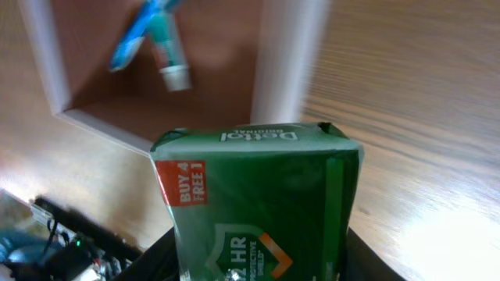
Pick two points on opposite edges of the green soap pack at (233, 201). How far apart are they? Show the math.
True size ≈ 4.7 cm
Opposite edges: (166, 201), (352, 201)
Apparent size = 352 - 166 = 186 px
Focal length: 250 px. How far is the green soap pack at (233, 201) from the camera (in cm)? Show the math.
Distance from the camera = focal length * true size / apparent size = 250 * 4.7 / 186 = 6.3 cm
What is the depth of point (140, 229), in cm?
43.3
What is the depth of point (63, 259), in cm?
45.8
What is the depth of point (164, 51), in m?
0.25
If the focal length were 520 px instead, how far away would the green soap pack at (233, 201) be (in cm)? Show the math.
Distance from the camera = focal length * true size / apparent size = 520 * 4.7 / 186 = 13.1 cm
